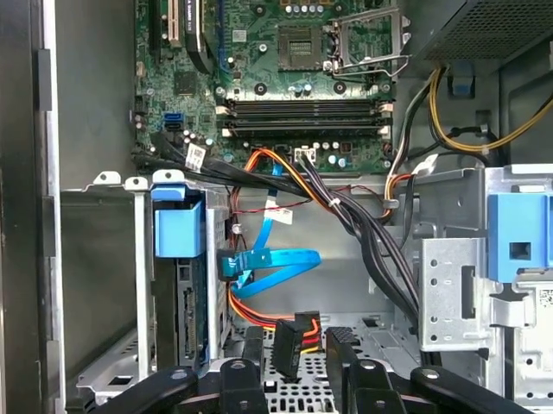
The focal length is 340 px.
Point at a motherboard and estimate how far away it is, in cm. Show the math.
Pixel: (235, 79)
Edge pixels: (136, 86), (393, 86)
Apparent size = 393 − 136 = 257 px
True size ≈ 24.3 cm
Depth = focal length × true size ÷ apparent size = 340 × 24.3 ÷ 257 = 32.1 cm
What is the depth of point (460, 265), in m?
0.18
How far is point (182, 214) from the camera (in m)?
0.19
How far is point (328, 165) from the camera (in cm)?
32.3
